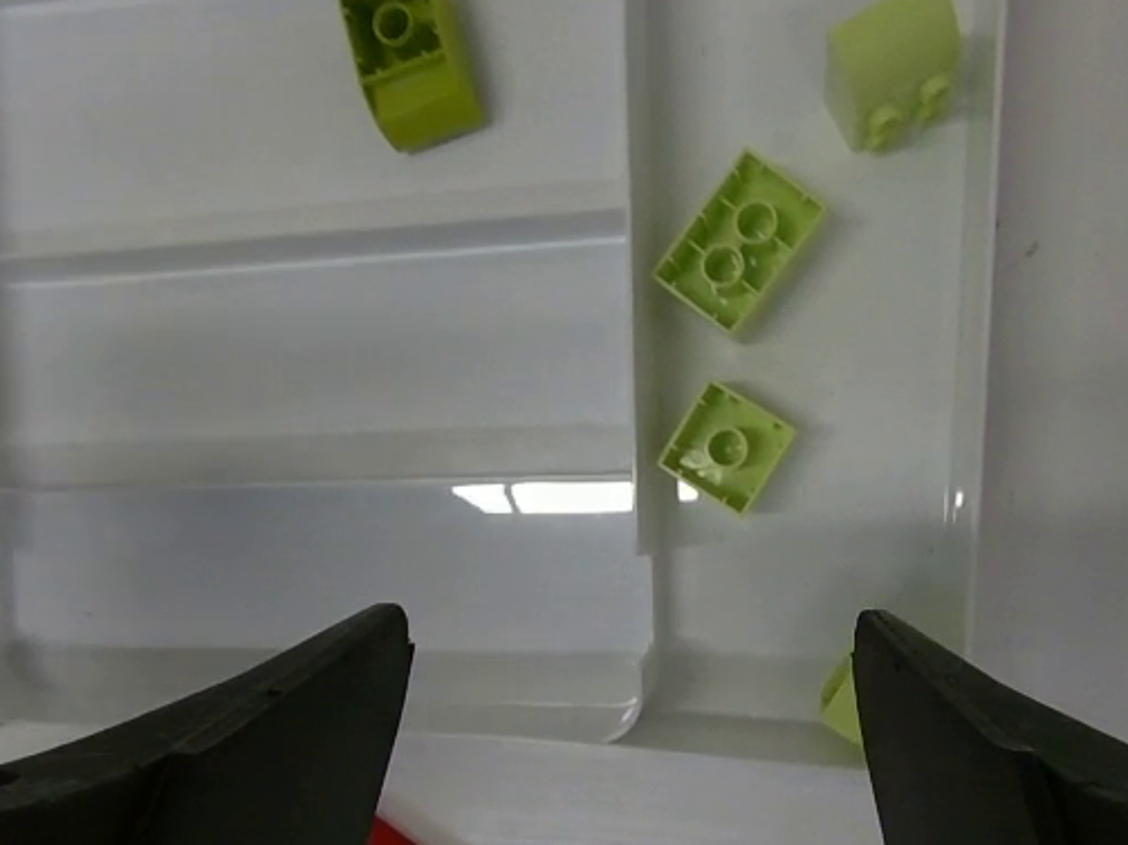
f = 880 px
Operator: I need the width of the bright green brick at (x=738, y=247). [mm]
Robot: Best guess: 31 mm.
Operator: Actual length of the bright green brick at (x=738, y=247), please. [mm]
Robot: 47 mm end to end.
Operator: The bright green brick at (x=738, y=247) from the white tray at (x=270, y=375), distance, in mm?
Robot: Approximately 175 mm.
